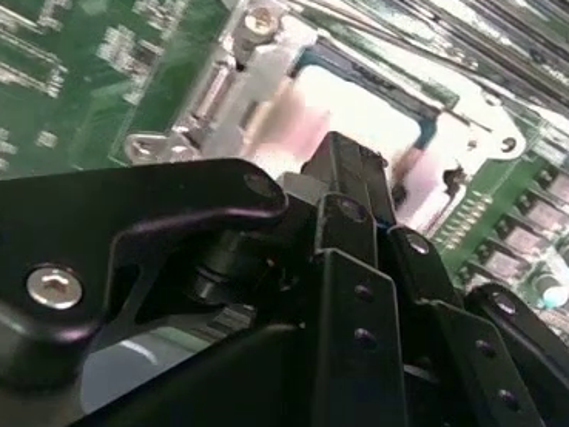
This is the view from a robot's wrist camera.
> From the camera's point of view, is the point at (x=373, y=369) or the point at (x=548, y=346) farther away?
the point at (x=548, y=346)
> The point at (x=179, y=258) further away than the point at (x=307, y=161)? Write 1 for yes and 0 for no.
0
> What's the depth of the point at (x=512, y=415) in this frame?
approx. 8.0 centimetres
> Estimate the distance between the camera and the point at (x=159, y=275).
approx. 10.7 centimetres
